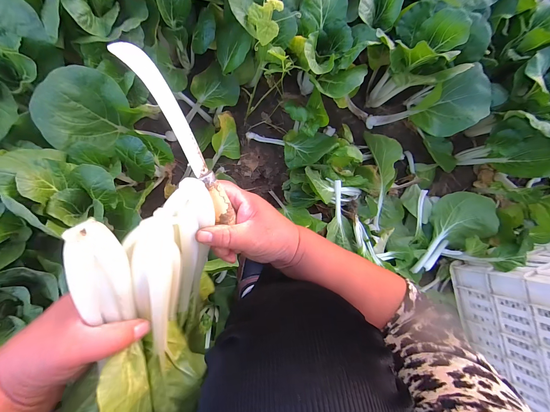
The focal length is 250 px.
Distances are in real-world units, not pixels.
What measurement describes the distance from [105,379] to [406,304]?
0.296m

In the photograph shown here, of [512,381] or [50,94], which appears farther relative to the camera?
[512,381]

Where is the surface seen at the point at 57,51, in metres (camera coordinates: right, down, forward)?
(-0.313, -0.222, 0.355)

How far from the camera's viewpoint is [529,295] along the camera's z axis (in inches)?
18.27

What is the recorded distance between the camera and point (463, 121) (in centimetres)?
48.3

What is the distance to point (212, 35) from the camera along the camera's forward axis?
1.438ft

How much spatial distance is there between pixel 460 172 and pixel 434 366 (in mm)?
680

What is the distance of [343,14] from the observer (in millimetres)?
439

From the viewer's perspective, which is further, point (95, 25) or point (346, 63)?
point (346, 63)

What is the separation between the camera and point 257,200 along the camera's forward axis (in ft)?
0.879

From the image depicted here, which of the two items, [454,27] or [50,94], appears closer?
[50,94]

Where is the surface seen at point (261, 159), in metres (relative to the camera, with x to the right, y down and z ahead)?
(-0.032, -0.114, 0.605)

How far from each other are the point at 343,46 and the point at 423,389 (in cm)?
51.0

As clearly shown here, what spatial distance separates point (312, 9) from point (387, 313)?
0.495m

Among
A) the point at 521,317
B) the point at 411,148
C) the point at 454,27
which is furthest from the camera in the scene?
the point at 411,148

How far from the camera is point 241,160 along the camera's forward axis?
59.6 centimetres

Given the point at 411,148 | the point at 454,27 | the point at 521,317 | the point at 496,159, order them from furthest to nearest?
the point at 411,148, the point at 496,159, the point at 521,317, the point at 454,27

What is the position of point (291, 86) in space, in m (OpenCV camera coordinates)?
(0.042, -0.303, 0.626)

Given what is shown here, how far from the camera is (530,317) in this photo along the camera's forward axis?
0.471 meters

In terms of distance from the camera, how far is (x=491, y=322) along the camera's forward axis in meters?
0.541

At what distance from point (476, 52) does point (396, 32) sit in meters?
0.145

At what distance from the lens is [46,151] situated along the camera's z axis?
351 millimetres

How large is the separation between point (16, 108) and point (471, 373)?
612 mm
